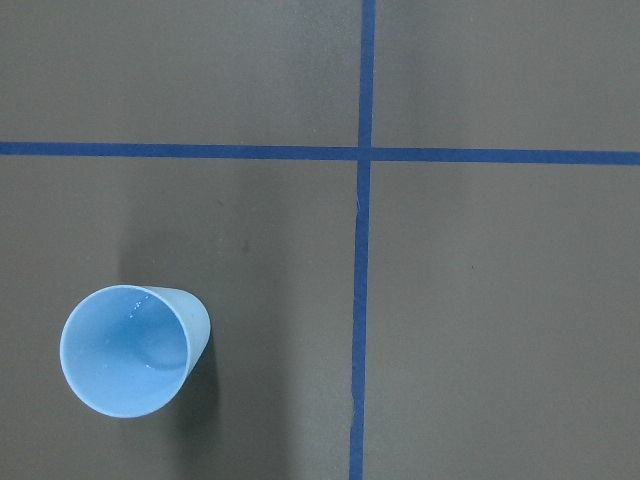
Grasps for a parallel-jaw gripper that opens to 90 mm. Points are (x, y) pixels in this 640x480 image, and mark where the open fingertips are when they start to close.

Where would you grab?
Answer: [[105, 282], [172, 405]]

